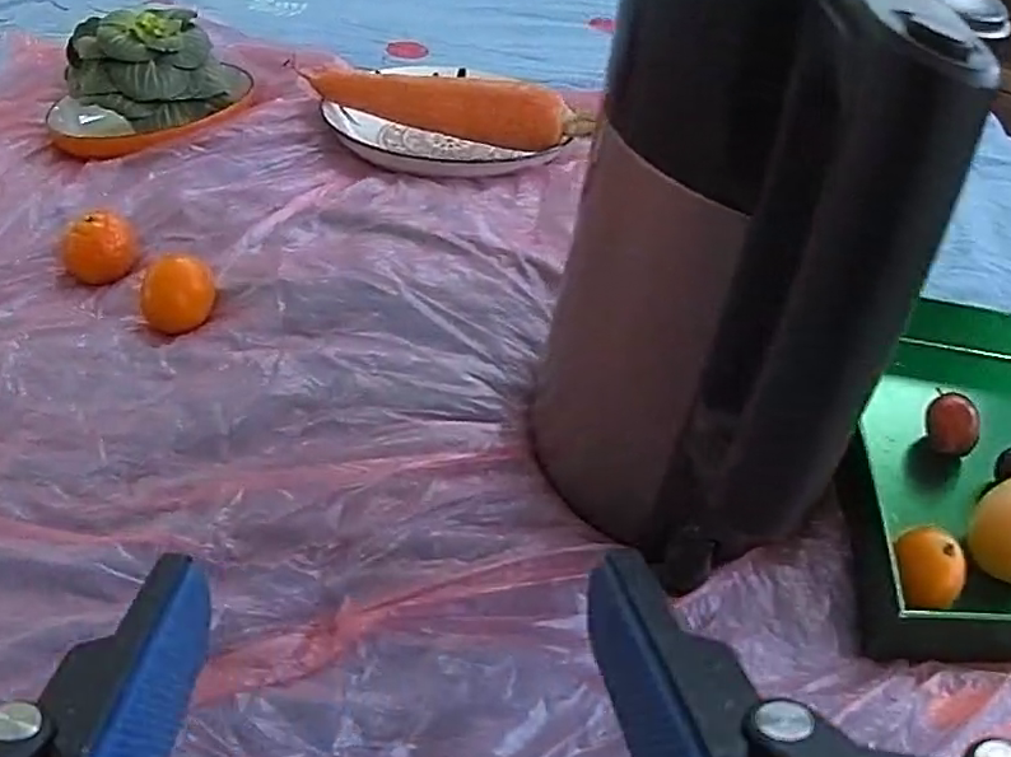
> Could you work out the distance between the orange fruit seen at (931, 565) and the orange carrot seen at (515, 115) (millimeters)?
My estimate is 386 mm.
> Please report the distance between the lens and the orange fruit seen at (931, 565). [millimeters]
It's roughly 244 mm from the lens.
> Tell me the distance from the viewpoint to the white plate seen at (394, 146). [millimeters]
The white plate seen at (394, 146) sits about 519 mm away.
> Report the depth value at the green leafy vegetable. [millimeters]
544 mm or so.
